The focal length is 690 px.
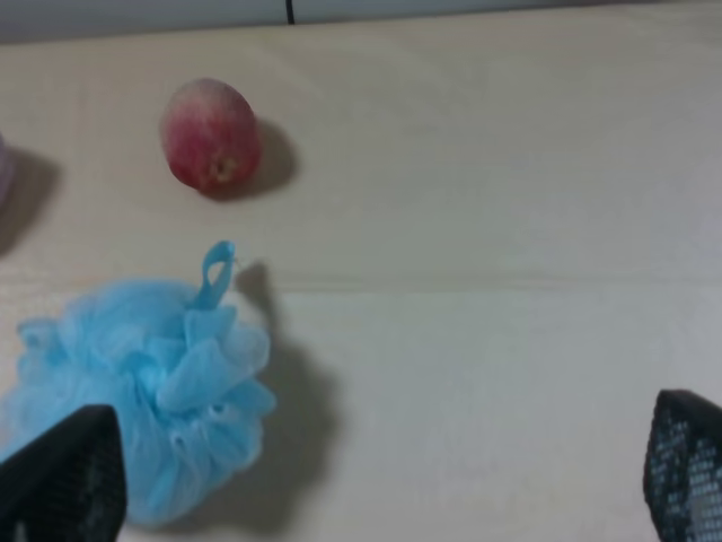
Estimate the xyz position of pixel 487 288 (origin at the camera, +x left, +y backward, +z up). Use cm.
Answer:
(-8.5, -47.1, -1.2)

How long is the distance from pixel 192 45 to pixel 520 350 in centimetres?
34.9

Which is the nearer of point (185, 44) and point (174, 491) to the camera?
point (174, 491)

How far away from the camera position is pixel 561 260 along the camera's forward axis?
0.480 m

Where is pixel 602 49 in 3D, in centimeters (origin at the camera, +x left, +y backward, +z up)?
(-19.1, -55.4, 17.8)

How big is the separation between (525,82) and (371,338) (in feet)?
0.793

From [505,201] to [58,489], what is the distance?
0.439 m

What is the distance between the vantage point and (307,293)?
1.541 feet

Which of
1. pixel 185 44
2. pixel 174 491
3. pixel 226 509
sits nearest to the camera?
pixel 174 491

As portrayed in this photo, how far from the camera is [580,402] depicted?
440mm

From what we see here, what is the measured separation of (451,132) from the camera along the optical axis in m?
0.522

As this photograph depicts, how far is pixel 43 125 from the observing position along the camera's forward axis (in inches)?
20.55

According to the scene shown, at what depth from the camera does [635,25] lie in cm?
56.3

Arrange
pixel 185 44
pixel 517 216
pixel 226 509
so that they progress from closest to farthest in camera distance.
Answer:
pixel 226 509 → pixel 517 216 → pixel 185 44

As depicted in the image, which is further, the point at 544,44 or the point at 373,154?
the point at 544,44

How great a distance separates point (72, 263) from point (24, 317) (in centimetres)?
4.7

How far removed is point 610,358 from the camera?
17.77 inches

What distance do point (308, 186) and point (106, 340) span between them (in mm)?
203

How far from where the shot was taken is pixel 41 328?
369mm

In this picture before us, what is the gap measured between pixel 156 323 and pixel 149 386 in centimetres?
3.2

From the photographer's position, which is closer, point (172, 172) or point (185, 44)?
point (172, 172)

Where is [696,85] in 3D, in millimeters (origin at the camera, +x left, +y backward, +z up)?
(-259, -540, 145)

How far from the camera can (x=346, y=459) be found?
1.398 feet
